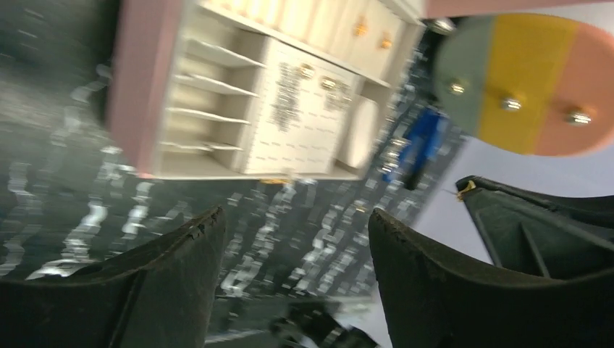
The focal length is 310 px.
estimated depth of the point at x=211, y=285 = 127 mm
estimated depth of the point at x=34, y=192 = 219 mm
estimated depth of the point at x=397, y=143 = 551 mm
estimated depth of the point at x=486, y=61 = 412 mm
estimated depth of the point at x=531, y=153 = 472 mm
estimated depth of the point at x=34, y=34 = 183 mm
